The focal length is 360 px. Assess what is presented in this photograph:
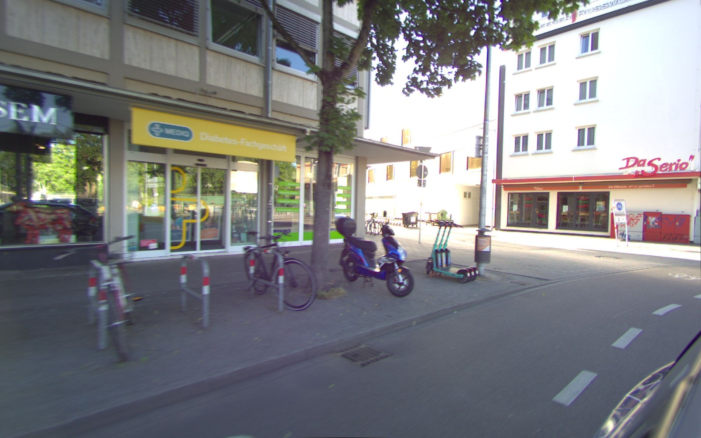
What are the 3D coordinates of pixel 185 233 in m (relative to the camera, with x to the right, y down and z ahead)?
(-4.09, 0.46, 9.26)

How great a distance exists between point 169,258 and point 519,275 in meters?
7.91

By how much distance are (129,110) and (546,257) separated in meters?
11.2

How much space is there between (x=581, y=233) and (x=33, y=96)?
84.5 ft

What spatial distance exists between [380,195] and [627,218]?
1128 inches

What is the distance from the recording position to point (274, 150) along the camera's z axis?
27.9 ft

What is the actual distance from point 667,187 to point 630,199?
1.68 m

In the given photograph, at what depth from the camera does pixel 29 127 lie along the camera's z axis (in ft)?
18.4

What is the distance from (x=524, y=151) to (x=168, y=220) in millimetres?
23885

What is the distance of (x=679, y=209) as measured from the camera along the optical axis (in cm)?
1931

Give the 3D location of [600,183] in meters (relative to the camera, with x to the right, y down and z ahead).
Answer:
(15.19, -1.81, 21.61)

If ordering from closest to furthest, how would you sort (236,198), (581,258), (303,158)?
(236,198), (581,258), (303,158)

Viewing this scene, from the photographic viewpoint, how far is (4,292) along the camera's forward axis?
5.13 m

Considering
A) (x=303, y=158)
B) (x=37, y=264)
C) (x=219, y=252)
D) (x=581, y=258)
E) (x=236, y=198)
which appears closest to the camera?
(x=37, y=264)

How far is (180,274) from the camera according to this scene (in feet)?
22.5

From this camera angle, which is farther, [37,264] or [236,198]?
[236,198]

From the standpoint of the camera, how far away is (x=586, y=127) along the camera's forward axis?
22851 mm

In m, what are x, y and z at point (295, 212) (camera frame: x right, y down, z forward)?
(-6.67, -0.28, 48.46)

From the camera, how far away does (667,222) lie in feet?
63.7

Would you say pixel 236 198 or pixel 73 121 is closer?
pixel 73 121

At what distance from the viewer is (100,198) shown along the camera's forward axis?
768cm

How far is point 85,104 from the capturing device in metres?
6.84

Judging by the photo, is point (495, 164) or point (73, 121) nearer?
point (73, 121)
